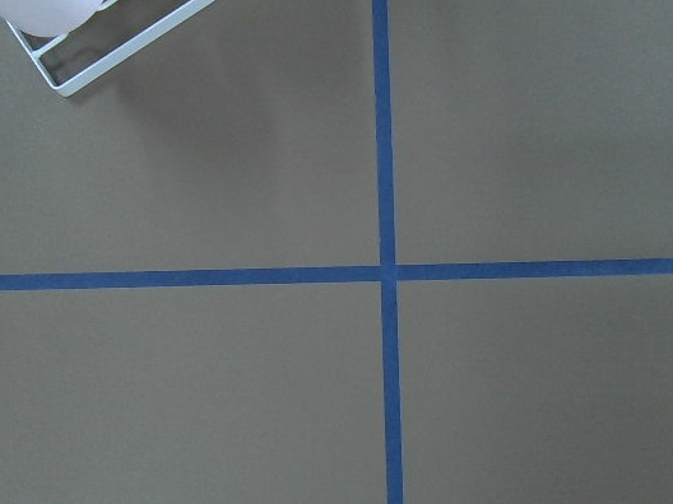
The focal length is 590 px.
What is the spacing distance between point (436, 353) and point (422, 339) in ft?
0.04

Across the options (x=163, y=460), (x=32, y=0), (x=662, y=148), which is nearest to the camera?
(x=32, y=0)

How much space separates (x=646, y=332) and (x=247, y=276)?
252 millimetres

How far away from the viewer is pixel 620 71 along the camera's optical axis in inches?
15.35

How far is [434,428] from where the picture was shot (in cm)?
36.8

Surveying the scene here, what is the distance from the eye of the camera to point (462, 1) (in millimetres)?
392

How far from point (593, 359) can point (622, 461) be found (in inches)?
2.55

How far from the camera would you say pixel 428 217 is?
379mm

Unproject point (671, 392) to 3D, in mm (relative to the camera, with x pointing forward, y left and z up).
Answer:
(373, -207, -87)

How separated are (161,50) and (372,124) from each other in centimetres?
14.5

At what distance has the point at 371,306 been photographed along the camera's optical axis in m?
0.37

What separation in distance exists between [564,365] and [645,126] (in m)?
0.16

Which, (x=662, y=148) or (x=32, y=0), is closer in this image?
(x=32, y=0)

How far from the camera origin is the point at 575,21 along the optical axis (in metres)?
0.39

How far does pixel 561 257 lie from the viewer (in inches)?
14.92

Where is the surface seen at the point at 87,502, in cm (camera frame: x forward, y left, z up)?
(35.9, 15.6, -15.7)

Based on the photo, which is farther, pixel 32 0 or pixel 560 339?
pixel 560 339

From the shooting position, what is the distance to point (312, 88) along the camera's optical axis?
38.4cm

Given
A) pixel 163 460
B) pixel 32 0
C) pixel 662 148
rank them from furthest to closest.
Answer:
pixel 662 148, pixel 163 460, pixel 32 0

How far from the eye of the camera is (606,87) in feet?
1.28

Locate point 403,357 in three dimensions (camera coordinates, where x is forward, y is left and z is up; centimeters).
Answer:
(37.1, -4.2, -6.6)

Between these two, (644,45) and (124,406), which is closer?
(124,406)

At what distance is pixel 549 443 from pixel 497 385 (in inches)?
1.89
